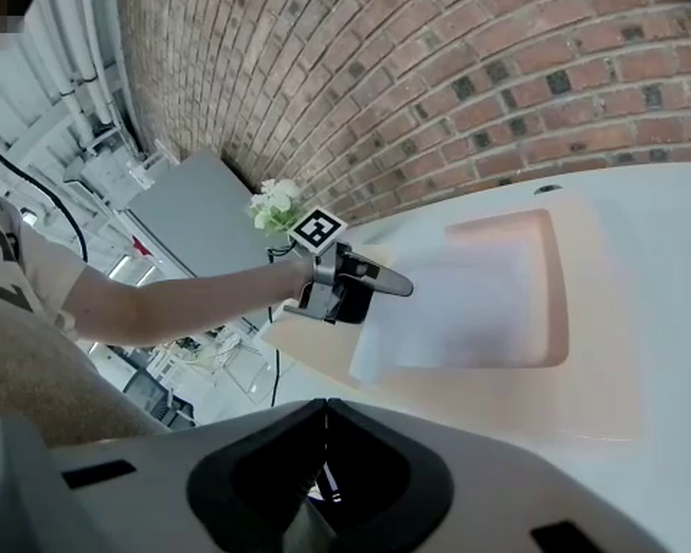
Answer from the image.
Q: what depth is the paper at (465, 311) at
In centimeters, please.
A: About 27.4 centimeters
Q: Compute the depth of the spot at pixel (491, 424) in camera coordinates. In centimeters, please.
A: About 12.7 centimeters
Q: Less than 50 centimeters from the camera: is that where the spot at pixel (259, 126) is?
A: Nope
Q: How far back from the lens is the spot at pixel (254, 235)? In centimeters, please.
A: About 105.0 centimeters
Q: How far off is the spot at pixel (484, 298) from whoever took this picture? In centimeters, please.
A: About 27.2 centimeters
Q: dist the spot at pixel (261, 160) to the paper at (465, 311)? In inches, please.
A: About 40.0 inches
